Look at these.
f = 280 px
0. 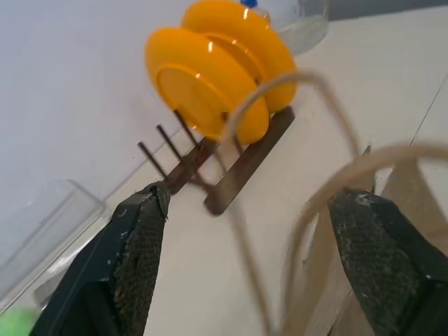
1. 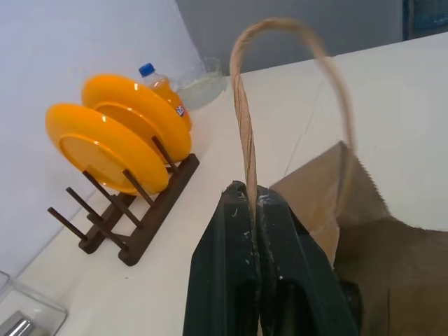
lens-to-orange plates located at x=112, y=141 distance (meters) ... 0.335
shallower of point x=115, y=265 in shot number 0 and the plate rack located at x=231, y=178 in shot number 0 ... point x=115, y=265 in shot number 0
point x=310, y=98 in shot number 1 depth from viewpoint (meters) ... 0.492
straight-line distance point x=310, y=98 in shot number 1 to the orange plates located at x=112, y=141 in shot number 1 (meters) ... 0.344
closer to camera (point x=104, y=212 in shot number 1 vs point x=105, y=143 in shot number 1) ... point x=105, y=143 in shot number 1
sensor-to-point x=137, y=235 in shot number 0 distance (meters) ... 0.071
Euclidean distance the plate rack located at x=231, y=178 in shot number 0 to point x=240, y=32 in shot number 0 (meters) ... 0.179
